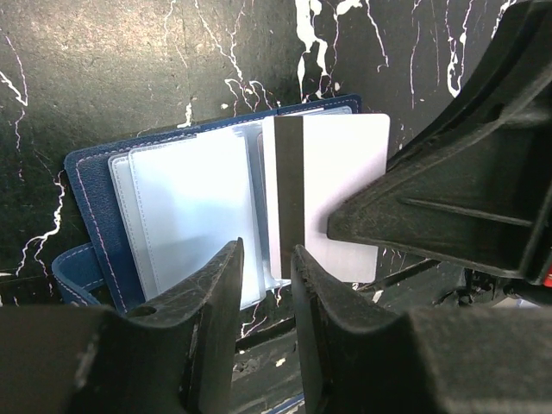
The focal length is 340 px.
Please check if the fingers are aligned to the pale credit card at pixel column 332, row 168 within 2 centimeters. Answer in JSON.
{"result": false}
Lateral offset, tool tip to the navy card holder at pixel column 86, row 203? [centimeters] Answer in JSON. Positive means right.
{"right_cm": -7.5}
